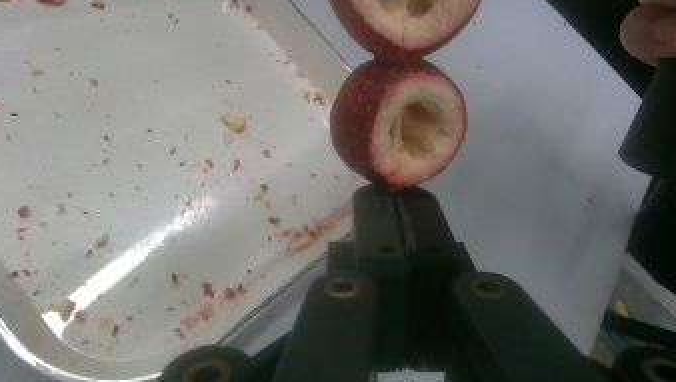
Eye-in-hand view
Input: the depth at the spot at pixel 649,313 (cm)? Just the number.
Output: 149
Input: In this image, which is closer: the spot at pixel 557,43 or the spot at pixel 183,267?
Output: spot at pixel 183,267
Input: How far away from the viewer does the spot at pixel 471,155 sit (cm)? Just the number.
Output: 24
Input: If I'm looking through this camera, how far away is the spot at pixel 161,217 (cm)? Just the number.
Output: 14
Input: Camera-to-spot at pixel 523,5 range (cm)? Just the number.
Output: 38
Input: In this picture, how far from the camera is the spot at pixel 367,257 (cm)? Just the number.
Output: 8
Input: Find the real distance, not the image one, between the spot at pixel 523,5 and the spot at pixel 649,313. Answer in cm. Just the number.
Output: 157
